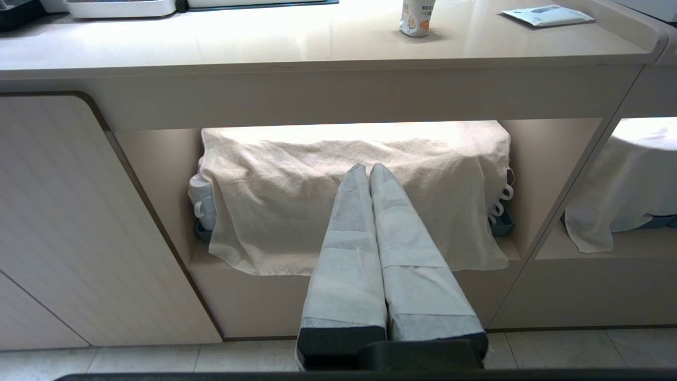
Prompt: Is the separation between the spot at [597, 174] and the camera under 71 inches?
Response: yes

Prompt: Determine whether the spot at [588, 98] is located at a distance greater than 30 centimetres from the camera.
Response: yes

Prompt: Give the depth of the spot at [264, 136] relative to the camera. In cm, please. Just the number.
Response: 84.0

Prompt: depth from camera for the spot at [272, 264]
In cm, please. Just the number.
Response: 83.3

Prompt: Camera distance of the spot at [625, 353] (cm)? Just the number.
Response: 107.9

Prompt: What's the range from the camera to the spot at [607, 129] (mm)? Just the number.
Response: 590

